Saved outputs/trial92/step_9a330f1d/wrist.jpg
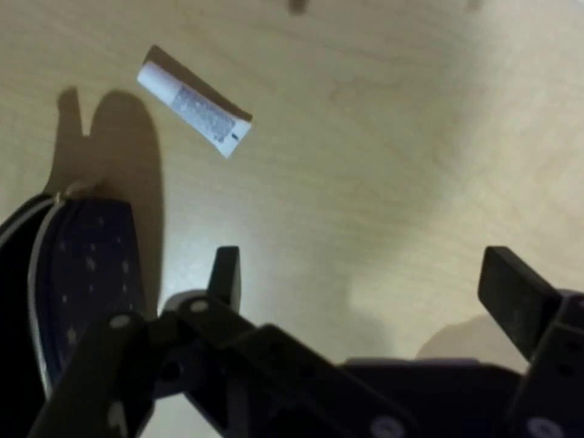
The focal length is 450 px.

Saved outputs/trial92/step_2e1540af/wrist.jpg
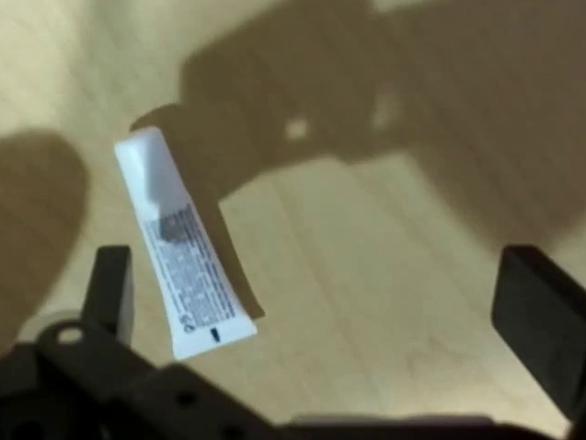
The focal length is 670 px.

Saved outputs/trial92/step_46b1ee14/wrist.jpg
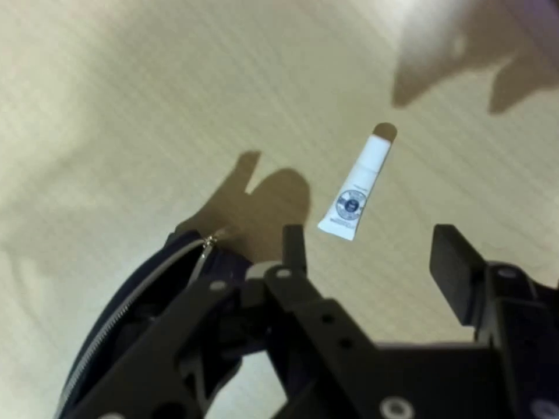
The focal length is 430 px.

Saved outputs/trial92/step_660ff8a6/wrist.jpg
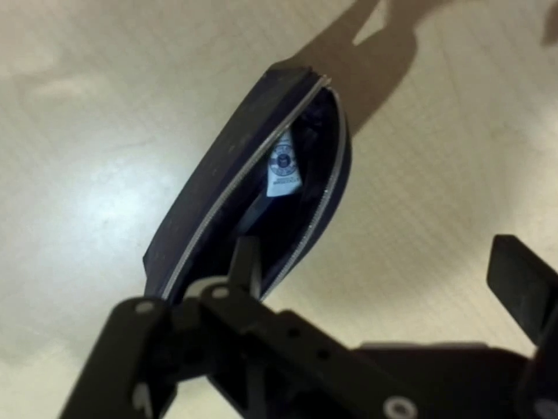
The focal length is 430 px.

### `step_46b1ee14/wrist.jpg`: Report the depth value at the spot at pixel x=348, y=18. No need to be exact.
25 cm

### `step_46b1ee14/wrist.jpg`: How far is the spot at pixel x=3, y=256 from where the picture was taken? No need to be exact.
32 cm

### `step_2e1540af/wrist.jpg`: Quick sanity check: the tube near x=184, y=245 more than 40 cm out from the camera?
nope

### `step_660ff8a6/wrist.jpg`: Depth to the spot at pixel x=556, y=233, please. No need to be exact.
33 cm

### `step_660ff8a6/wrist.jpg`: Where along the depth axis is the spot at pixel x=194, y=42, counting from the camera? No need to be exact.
28 cm

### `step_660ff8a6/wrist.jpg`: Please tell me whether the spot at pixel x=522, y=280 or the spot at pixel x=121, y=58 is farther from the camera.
the spot at pixel x=121, y=58

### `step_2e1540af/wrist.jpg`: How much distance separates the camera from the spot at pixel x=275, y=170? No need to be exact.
20 cm

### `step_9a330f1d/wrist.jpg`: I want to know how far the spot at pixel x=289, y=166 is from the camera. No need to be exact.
29 cm

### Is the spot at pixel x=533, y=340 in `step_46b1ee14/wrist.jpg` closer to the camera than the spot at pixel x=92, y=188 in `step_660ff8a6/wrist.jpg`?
yep

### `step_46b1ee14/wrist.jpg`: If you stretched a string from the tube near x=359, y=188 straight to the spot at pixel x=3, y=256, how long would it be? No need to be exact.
26 cm

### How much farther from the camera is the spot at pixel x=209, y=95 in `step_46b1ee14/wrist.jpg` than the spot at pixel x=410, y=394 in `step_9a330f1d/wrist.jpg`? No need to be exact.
19 cm

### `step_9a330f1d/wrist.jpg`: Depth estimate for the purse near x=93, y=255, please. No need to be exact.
24 cm

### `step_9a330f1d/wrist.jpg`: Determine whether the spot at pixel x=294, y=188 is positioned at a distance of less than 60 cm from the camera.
yep

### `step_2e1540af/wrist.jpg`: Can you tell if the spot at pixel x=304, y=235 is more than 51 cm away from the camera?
nope

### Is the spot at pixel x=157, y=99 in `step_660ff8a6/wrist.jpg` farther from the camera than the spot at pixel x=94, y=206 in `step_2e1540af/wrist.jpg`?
yep

